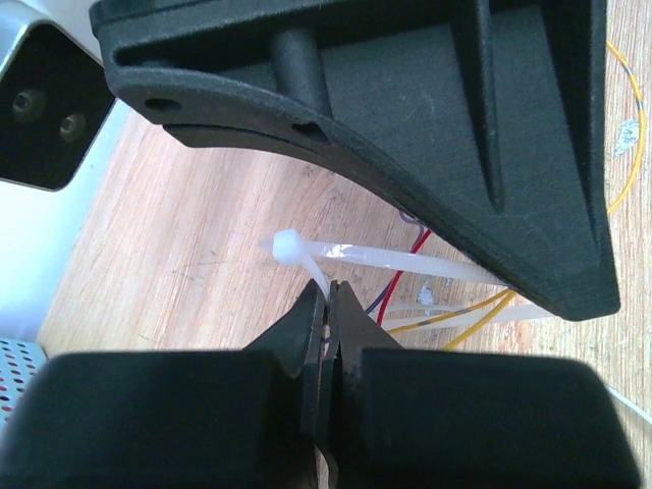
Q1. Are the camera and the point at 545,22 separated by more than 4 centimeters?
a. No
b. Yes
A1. b

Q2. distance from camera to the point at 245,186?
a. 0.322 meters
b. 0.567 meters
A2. a

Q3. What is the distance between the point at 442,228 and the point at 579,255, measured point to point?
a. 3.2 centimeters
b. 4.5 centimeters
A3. a

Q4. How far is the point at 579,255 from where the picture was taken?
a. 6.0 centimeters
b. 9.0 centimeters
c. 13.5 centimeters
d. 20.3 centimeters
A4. b

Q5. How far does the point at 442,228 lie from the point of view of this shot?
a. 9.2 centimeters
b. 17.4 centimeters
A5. a

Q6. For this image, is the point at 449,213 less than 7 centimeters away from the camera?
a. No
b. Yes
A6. a

